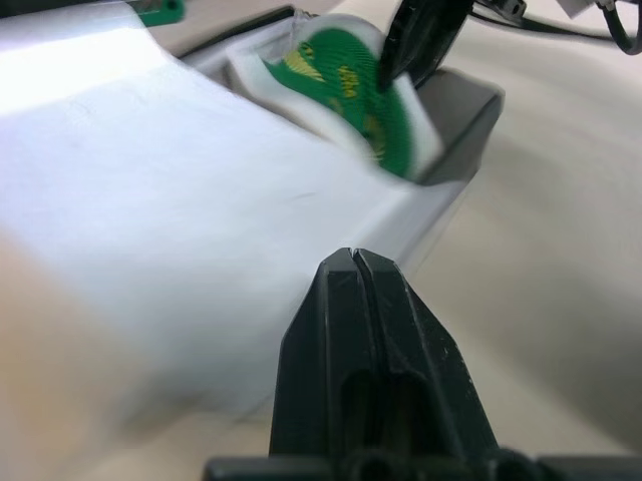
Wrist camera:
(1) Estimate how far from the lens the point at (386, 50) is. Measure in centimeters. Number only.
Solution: 19.5
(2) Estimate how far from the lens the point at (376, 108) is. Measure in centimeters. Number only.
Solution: 19.7
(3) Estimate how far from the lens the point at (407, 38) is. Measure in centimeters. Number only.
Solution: 19.7
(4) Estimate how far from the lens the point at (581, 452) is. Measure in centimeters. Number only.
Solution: 19.0
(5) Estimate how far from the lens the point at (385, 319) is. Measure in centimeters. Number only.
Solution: 6.5
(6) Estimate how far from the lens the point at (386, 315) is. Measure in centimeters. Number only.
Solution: 6.6
